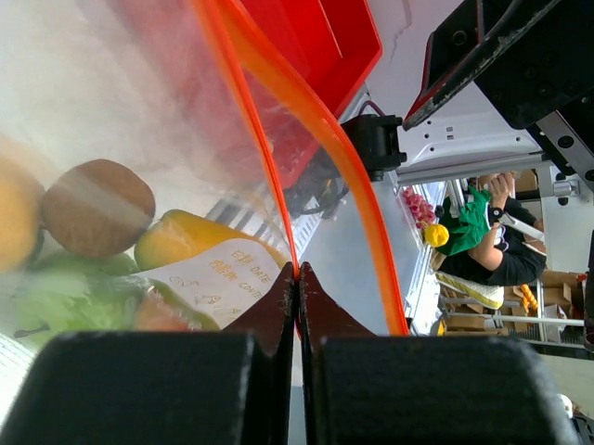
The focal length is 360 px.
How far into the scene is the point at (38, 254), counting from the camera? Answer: The estimated depth of the point at (38, 254) from the camera is 0.266 m.
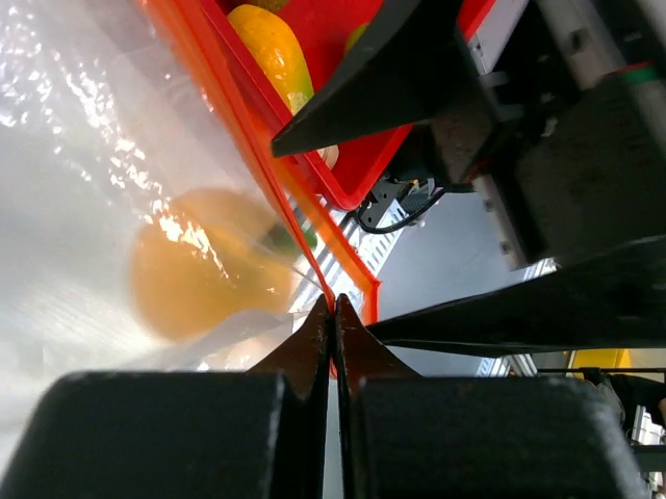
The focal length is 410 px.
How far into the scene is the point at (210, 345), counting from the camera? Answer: The estimated depth of the point at (210, 345) from the camera is 0.357 m.
